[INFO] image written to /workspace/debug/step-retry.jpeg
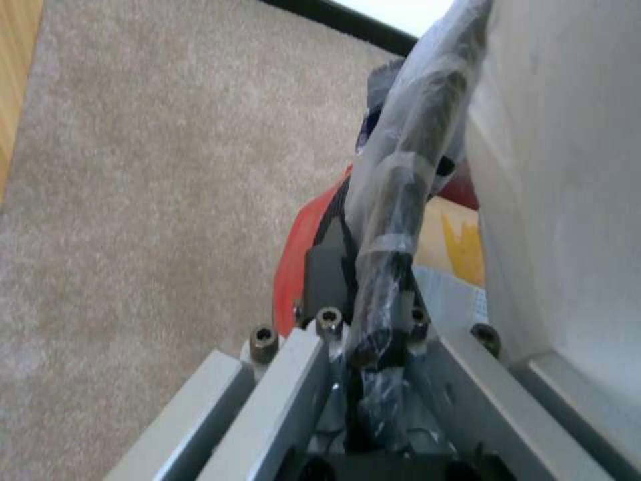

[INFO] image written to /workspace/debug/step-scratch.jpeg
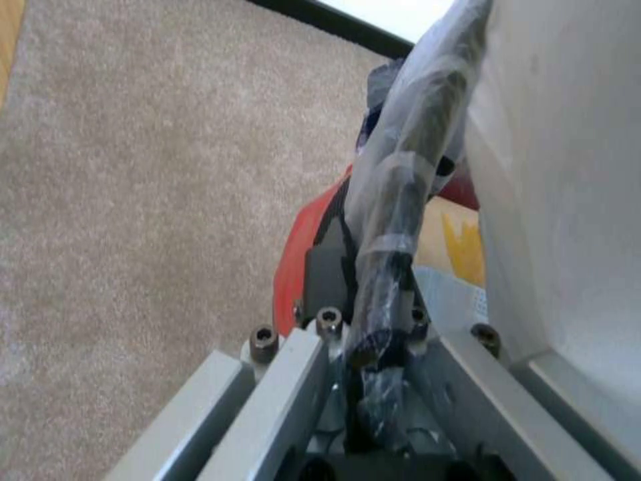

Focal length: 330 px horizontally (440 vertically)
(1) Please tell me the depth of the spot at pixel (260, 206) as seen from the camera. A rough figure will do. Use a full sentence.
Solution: The image puts the spot at pixel (260, 206) at a depth of 54cm.
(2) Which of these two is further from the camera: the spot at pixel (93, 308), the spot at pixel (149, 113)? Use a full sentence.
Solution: Seen from the camera, of the spot at pixel (93, 308) and the spot at pixel (149, 113) the further one is the spot at pixel (149, 113).
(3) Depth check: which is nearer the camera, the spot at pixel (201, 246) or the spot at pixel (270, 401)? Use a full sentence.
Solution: Comparing the spot at pixel (201, 246) with the spot at pixel (270, 401), the nearer to the camera is the spot at pixel (270, 401).
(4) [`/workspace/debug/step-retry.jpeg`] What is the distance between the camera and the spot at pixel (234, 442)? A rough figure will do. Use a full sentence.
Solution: Measured from the camera, the spot at pixel (234, 442) is 6cm away.
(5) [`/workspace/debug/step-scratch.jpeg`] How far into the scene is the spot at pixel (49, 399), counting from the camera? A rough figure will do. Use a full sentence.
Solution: The z-distance from the camera to the spot at pixel (49, 399) is 34cm.
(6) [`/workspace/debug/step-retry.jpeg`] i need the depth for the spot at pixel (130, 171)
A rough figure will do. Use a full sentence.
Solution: The distance from the camera to the spot at pixel (130, 171) is 45cm.
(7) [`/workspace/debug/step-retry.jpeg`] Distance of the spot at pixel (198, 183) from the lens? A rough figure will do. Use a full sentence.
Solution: Looking through the camera, the spot at pixel (198, 183) is about 50cm away.
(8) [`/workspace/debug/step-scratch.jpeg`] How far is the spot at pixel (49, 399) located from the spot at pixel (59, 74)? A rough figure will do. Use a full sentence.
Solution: Measured in 3D, the distance from the spot at pixel (49, 399) to the spot at pixel (59, 74) is 33cm.
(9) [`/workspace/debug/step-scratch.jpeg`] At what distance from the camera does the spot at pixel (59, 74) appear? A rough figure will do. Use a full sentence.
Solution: Seen from the camera, the spot at pixel (59, 74) lies at a depth of 46cm.
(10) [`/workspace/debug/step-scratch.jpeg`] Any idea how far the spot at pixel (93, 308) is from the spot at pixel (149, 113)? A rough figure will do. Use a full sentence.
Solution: From the spot at pixel (93, 308) to the spot at pixel (149, 113) it is 24cm.
